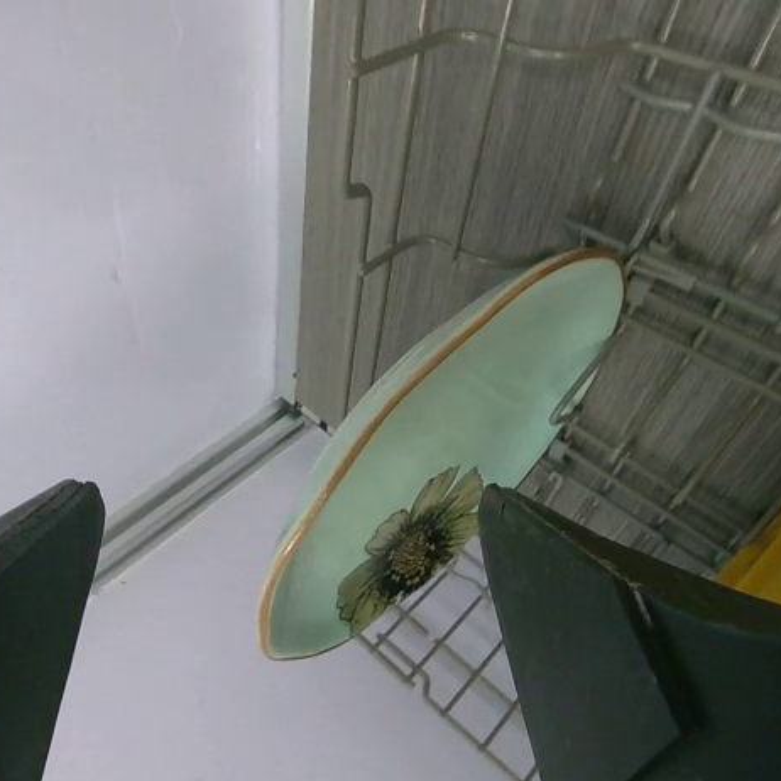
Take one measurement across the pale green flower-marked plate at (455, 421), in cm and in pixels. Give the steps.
Real size: about 17.0 cm
Edge pixels: (263, 647), (601, 252)
Apparent size = sqrt((601 - 263)^2 + (647 - 252)^2) = 520 px
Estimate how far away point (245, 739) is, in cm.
42.0
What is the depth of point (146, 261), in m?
0.386
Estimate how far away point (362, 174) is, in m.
0.349
